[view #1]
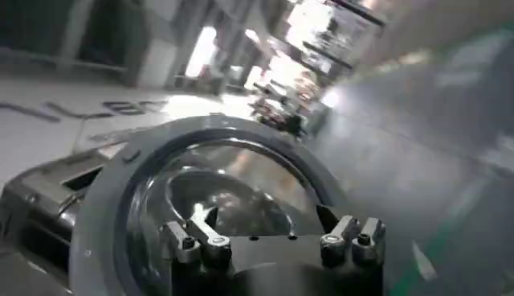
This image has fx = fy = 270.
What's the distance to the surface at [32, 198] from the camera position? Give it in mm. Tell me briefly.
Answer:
That's 585 millimeters.
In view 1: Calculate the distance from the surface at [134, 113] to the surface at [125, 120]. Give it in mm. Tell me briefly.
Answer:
About 457 millimeters apart.
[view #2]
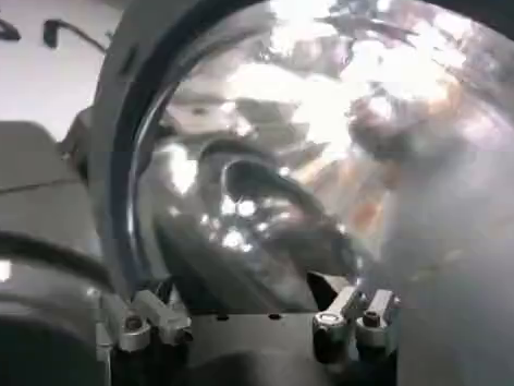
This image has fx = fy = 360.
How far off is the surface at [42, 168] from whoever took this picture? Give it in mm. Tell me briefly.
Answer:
Looks like 536 millimeters.
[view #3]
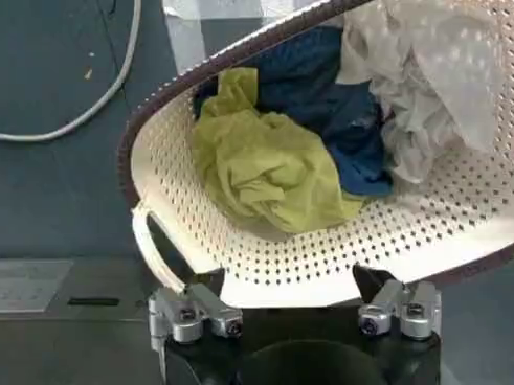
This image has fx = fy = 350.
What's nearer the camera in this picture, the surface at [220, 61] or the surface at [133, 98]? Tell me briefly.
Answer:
It looks like the surface at [220, 61] is nearer.
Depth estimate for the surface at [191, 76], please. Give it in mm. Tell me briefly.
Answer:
Somewhere near 284 millimeters.
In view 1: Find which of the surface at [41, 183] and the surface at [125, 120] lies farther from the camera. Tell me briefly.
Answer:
The surface at [125, 120] is further.
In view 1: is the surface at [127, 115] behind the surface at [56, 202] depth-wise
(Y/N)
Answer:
Y.
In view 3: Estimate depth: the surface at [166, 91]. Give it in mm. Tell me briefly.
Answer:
I'd estimate 295 millimeters.
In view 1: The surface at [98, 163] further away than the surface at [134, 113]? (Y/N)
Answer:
N.
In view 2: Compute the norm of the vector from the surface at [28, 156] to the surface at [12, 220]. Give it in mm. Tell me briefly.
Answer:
Just about 139 millimeters.
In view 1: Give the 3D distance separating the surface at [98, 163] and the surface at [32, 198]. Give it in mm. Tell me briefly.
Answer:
~197 millimeters
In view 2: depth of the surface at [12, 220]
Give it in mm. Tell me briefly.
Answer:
438 millimeters from the camera.
